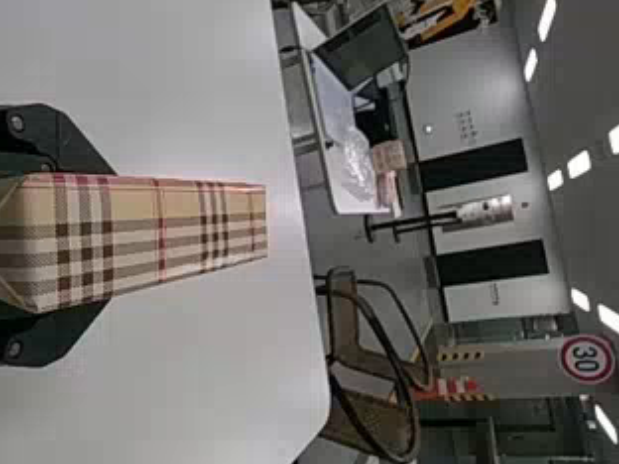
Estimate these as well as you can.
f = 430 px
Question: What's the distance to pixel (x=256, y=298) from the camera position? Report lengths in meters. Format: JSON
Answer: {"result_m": 0.45}

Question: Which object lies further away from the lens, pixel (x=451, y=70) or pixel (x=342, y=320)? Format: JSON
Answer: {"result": "pixel (x=451, y=70)"}

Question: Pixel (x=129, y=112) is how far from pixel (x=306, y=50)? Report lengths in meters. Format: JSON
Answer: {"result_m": 0.94}

